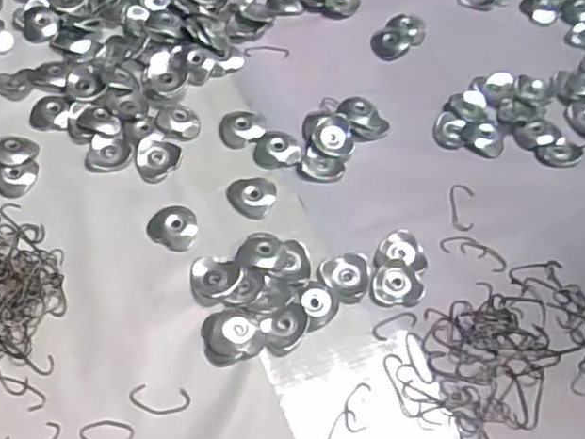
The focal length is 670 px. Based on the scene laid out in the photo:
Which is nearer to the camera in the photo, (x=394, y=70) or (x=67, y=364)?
(x=67, y=364)

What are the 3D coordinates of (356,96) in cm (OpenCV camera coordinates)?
(5.3, -10.4, 58.4)

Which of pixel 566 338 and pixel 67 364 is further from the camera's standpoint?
pixel 566 338

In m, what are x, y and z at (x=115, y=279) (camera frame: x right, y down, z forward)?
(-0.125, 0.042, 0.461)

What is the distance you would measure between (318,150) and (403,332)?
0.525 feet

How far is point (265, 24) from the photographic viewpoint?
0.616 metres

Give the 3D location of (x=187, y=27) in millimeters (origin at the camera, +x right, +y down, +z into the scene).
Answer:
(-91, -166, 582)

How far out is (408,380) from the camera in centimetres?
45.6

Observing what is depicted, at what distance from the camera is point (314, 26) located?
62.6cm

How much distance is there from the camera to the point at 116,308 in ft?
1.475

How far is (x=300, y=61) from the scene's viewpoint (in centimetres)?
60.0

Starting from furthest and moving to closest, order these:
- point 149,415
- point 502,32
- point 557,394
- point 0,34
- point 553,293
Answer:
point 502,32, point 0,34, point 553,293, point 557,394, point 149,415

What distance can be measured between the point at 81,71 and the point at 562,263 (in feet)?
1.331

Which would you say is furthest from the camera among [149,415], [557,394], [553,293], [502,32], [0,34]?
[502,32]

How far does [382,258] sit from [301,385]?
113mm

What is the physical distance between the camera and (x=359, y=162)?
547 millimetres

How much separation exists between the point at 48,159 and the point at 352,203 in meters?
0.239

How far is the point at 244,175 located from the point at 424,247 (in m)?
0.146

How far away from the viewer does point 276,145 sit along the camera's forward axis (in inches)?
21.27

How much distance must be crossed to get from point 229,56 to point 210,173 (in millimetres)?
123

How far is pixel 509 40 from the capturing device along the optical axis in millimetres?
648

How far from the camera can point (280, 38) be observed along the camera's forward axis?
0.611 metres
